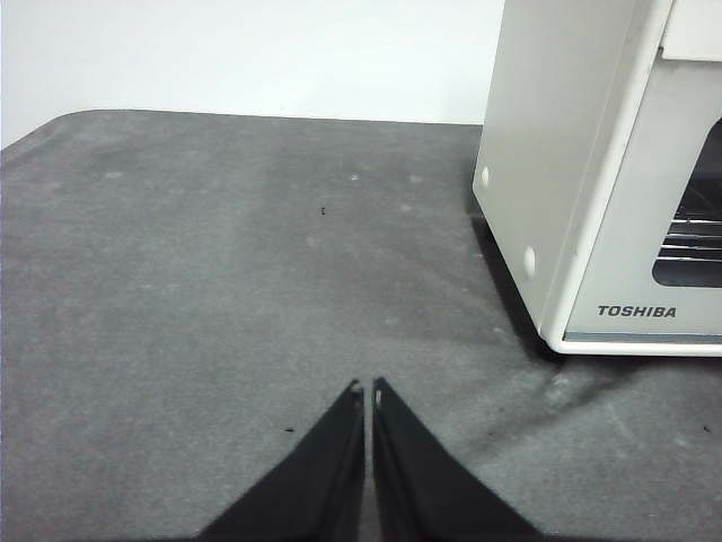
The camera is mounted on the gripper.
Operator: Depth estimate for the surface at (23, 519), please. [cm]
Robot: Roughly 21.6 cm.
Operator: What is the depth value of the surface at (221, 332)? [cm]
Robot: Roughly 32.0 cm.
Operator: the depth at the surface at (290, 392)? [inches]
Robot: Roughly 11.1 in.
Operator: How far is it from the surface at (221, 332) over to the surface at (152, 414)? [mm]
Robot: Roughly 69 mm.
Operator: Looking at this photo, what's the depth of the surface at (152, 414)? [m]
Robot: Roughly 0.265 m.
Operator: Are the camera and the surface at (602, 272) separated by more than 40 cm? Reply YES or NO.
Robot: NO.
